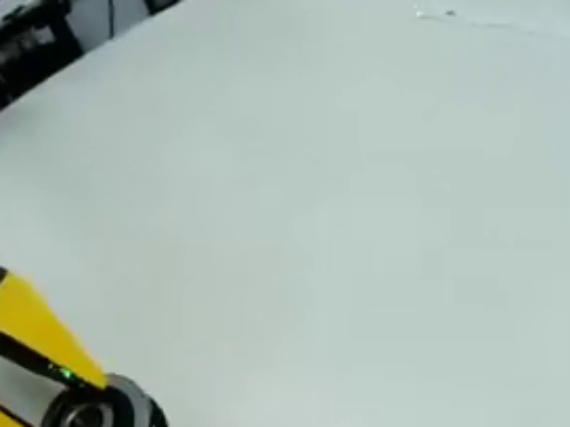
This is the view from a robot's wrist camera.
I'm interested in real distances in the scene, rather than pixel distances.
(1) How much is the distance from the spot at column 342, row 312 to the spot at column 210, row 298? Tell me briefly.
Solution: Estimated: 5.4 centimeters.
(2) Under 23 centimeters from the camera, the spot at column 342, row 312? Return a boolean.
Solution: true
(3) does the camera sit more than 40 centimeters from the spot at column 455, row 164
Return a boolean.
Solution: false
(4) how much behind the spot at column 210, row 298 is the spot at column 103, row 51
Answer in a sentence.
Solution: The spot at column 103, row 51 sits 39.3 centimeters further back.
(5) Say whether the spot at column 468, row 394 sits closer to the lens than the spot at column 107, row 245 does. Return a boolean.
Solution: true
